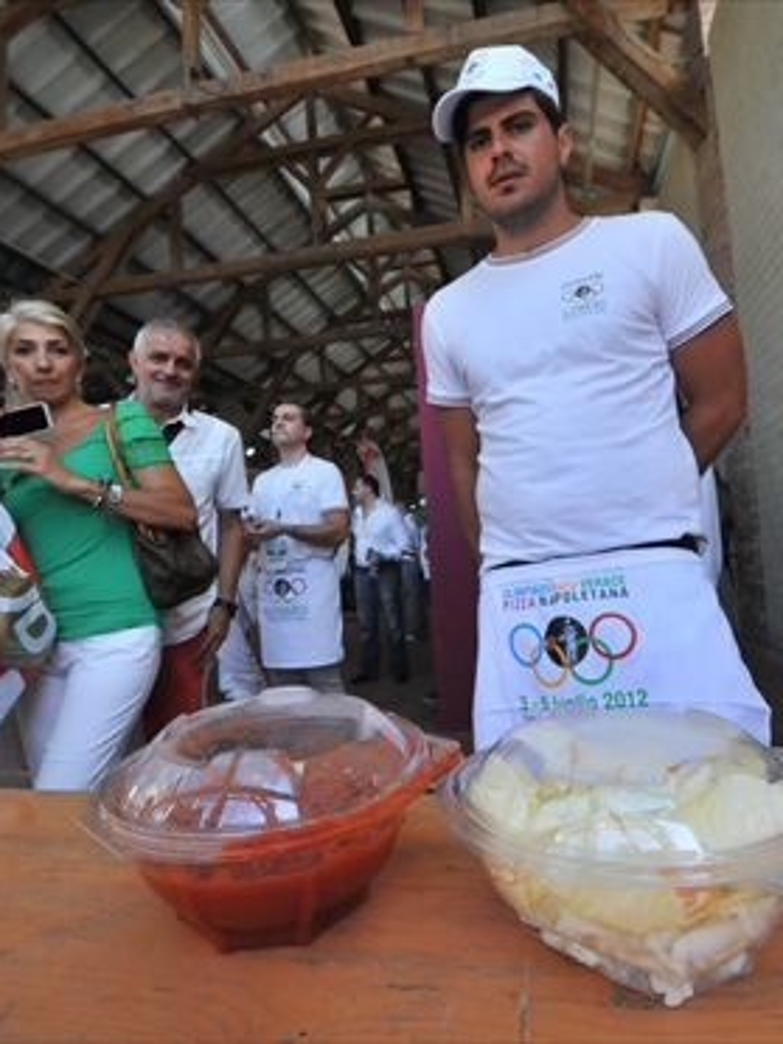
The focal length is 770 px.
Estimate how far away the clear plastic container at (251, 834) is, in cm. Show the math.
Edge pixels: (358, 696), (192, 928)
Physical size: about 21.5 cm
Size in the image = sqrt((358 - 192)^2 + (928 - 696)^2) = 285 px
Depth = focal length * physical size / size in the image = 770 * 21.5 / 285 = 58.1 cm
